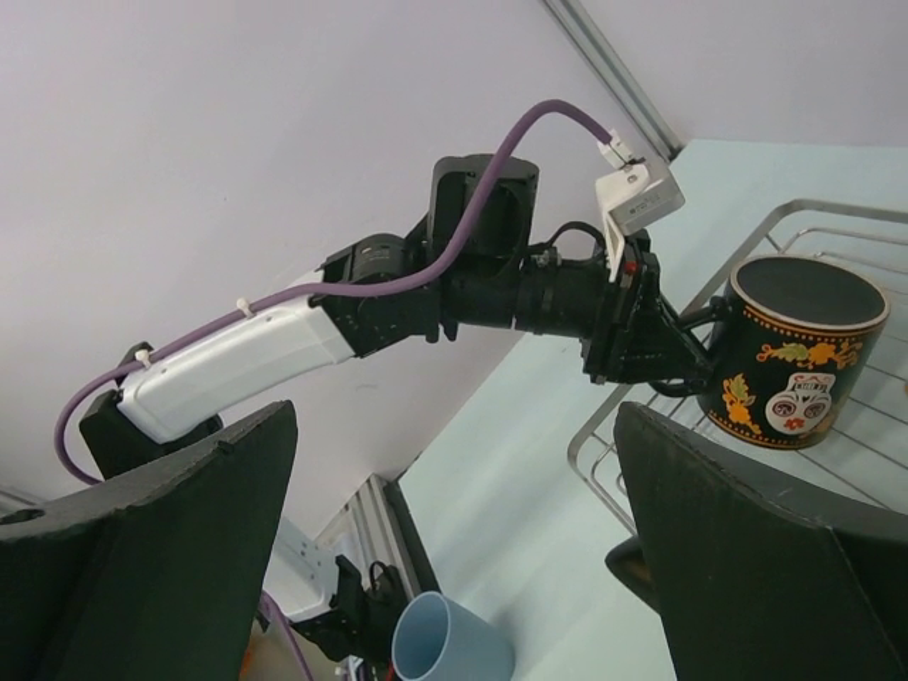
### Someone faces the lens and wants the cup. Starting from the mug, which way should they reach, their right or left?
Right.

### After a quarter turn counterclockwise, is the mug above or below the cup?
Above.

